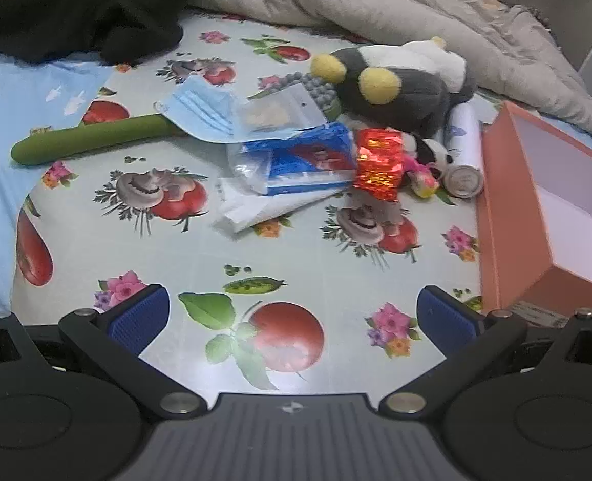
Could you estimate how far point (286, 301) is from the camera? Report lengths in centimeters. 35.8 centimeters
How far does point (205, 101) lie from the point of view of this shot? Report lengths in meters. 0.448 meters
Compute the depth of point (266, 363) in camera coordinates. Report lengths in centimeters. 31.7 centimeters
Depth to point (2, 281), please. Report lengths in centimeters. 28.1 centimeters
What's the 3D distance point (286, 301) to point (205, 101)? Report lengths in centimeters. 26.7 centimeters
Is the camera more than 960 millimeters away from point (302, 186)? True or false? False
